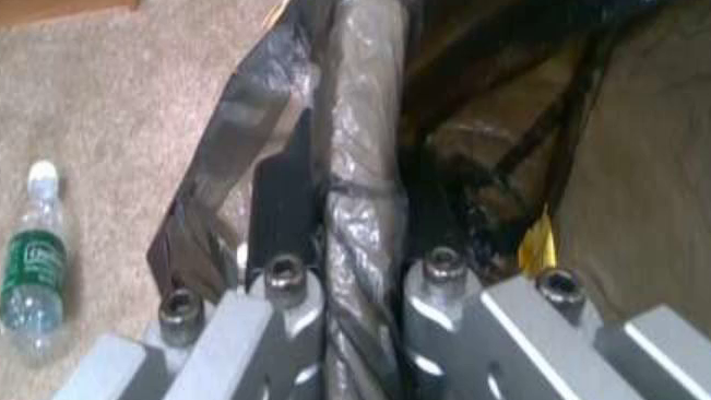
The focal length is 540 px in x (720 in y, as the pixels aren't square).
Width of the bottle greater than 10 cm? -> no
Along the viewing direction, how far away is the bottle in centimeters? -> 57.6
